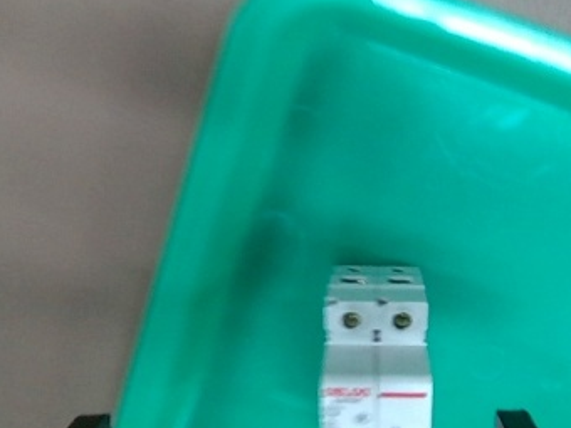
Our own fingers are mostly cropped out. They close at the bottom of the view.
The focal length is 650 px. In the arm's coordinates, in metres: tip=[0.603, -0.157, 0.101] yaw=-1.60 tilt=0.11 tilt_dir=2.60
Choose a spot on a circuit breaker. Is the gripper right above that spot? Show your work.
Circuit breaker: pixel (373, 388)
Going straight down, the gripper lands at: (323, 319)
Offset right in the picture: about 0.017 m
Offset up in the picture: about -0.014 m
Picture right, in the arm's axes = (cos(yaw), sin(yaw)) = (cos(-1.60), sin(-1.60)) = (-0.029, -1.000)
Picture up, in the arm's axes = (-sin(yaw), cos(yaw)) = (1.000, -0.029)
Move = offset right * picture right + offset up * picture up = 0.017 * (-0.029, -1.000) + (-0.014) * (1.000, -0.029) = (-0.014, -0.017) m
Goal = tip + move = (0.603, -0.157) + (-0.014, -0.017) = (0.589, -0.174) m
Distance to move = sqrt((-0.014)^2 + (-0.017)^2) = 0.022 m
Lined up (within 0.02 m)? 0.022 >= 0.02, so no
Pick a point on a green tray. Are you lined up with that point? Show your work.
Green tray: pixel (309, 84)
Going straight down, the gripper lands at: (323, 319)
Offset right in the picture: about -0.008 m
Offset up in the picture: about 0.078 m
Picture right, in the arm's axes = (cos(yaw), sin(yaw)) = (cos(-1.60), sin(-1.60)) = (-0.029, -1.000)
Picture up, in the arm's axes = (-sin(yaw), cos(yaw)) = (1.000, -0.029)
Move = offset right * picture right + offset up * picture up = -0.008 * (-0.029, -1.000) + 0.078 * (1.000, -0.029) = (0.078, 0.006) m
Goal = tip + move = (0.603, -0.157) + (0.078, 0.006) = (0.681, -0.151) m
Distance to move = sqrt(0.078^2 + 0.006^2) = 0.078 m
Lined up (within 0.02 m)? 0.078 >= 0.02, so no
